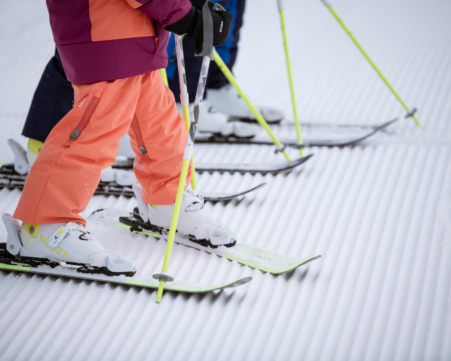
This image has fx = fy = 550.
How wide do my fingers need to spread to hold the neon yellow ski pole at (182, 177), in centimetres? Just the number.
1.4
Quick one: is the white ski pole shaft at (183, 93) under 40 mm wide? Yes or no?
yes
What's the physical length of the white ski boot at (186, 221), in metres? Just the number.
0.279
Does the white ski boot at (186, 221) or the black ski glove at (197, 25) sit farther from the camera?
white ski boot
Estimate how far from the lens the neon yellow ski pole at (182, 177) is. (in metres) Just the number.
1.316
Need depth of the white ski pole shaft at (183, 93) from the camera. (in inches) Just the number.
56.3
